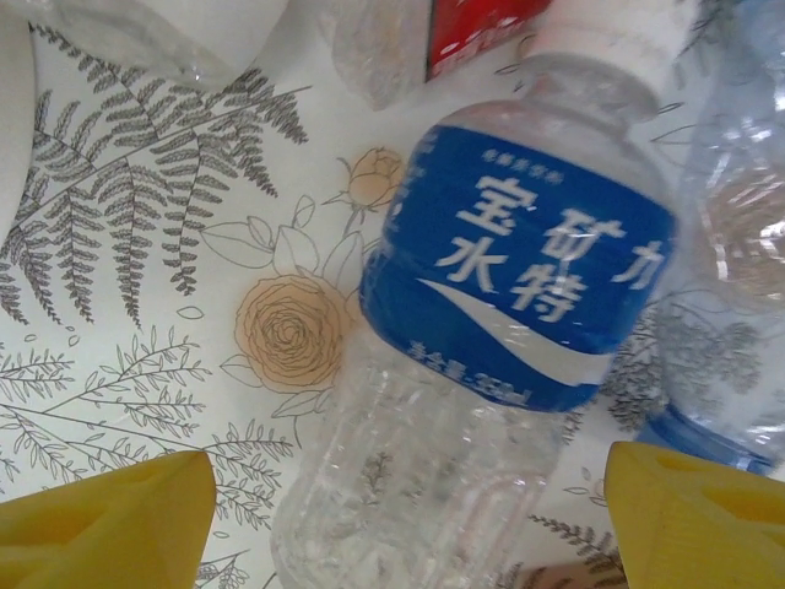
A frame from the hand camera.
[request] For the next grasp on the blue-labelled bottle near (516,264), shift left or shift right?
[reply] Right.
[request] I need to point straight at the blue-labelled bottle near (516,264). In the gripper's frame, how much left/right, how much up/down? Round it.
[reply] Right by 2 cm, up by 4 cm.
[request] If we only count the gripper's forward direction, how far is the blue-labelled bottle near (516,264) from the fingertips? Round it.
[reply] 1 cm.
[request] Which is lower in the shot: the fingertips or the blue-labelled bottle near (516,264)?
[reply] The fingertips.
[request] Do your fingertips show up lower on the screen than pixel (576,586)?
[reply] No.
